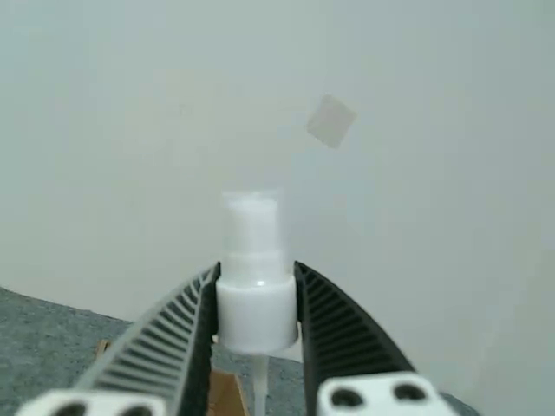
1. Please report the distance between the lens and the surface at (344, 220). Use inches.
about 23.7 inches
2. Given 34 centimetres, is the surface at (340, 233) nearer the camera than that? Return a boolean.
false
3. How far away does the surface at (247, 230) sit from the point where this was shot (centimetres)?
about 11.7 centimetres
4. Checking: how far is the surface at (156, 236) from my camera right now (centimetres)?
about 53.0 centimetres
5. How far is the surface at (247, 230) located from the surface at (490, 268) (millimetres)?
about 721 millimetres
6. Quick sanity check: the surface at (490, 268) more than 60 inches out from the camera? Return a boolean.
false
